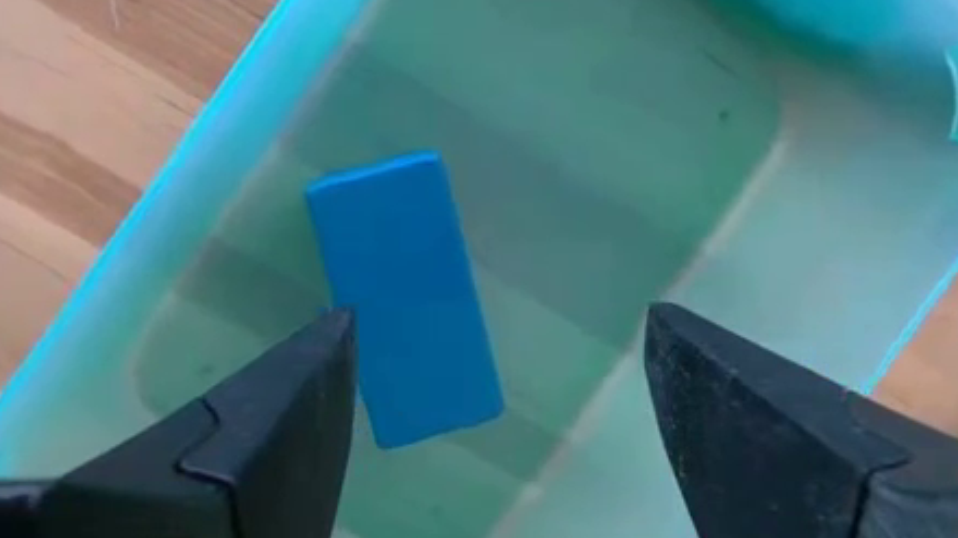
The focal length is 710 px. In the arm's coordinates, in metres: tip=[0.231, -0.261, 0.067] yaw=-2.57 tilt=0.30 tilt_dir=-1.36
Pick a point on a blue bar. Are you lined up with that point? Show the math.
Blue bar: pixel (401, 299)
Going straight down, the gripper lands at: (466, 281)
Error right in the image ≈ -0.014 m
Error up in the image ≈ -0.004 m
Image right, in the arm's axes = (cos(yaw), sin(yaw)) = (cos(-2.57), sin(-2.57)) = (-0.841, -0.541)
Image up, in the arm's axes = (-sin(yaw), cos(yaw)) = (0.541, -0.841)
Move = error right × image right + error up × image up = -0.014 × (-0.841, -0.541) + (-0.004) × (0.541, -0.841) = (0.010, 0.011) m
Goal = tip + move = (0.231, -0.261) + (0.010, 0.011) = (0.241, -0.250) m
Distance to move = √(0.010² + 0.011²) = 0.015 m
Lined up (within 0.02 m)? 0.015 < 0.02, so yes
